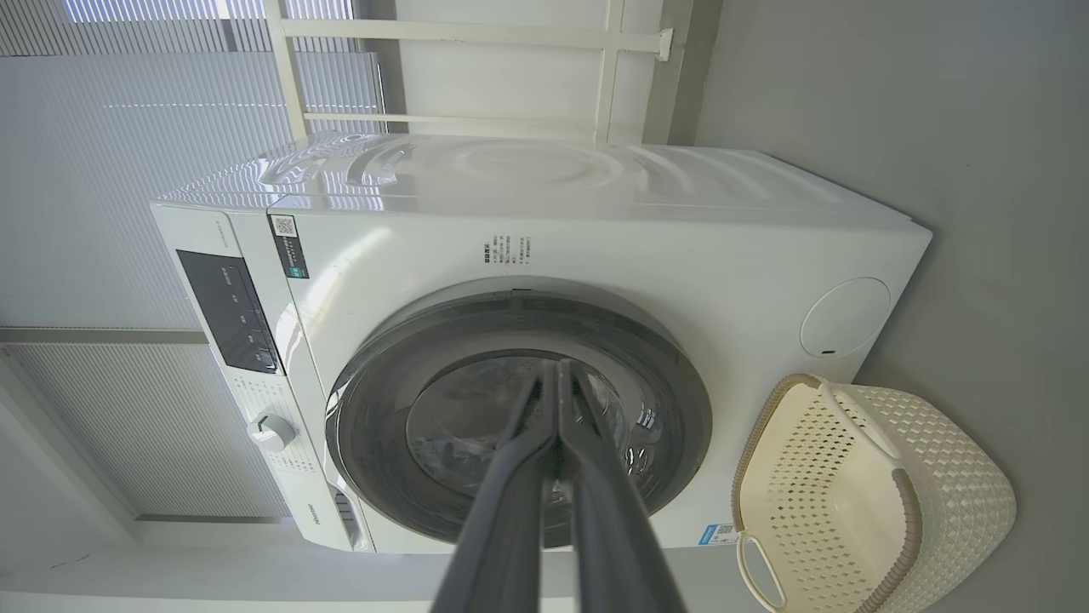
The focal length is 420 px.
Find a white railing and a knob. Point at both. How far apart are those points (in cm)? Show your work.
White railing: at (614, 41), depth ≈ 100.7 cm
Knob: at (270, 431), depth ≈ 48.3 cm
Gap in the image plane ≈ 93.7 cm
Depth gap = 100.7 - 48.3 = 52.4 cm
Total distance = √(gap in the image plane² + depth gap²) = √(93.7² + 52.4²) = 107.4 cm
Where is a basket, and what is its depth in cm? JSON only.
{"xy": [875, 507], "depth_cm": 51.9}
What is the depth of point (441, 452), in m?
0.542
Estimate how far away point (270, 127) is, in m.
1.049
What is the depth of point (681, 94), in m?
1.014
